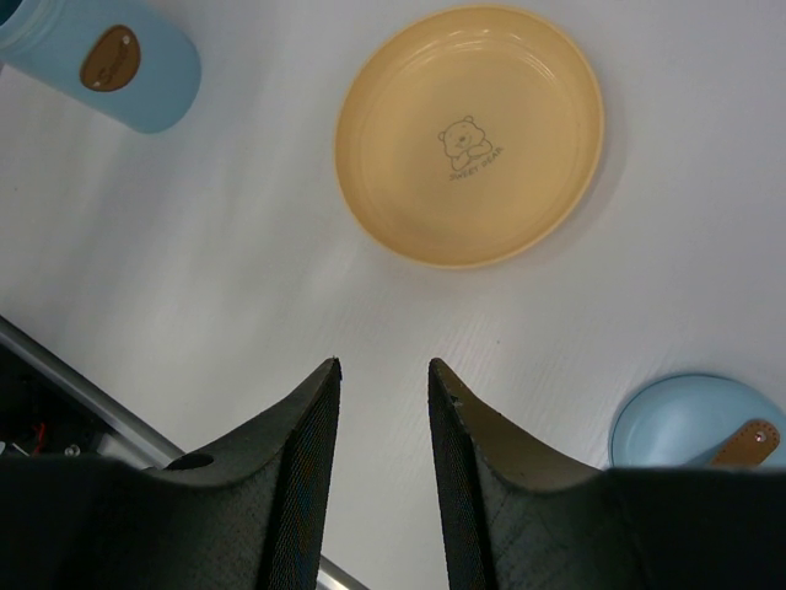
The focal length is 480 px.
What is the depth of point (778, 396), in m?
0.302
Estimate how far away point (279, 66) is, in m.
0.431
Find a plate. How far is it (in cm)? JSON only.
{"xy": [470, 129], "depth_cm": 36.9}
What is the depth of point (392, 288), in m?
0.383
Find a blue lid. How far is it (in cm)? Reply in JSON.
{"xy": [678, 420], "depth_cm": 30.2}
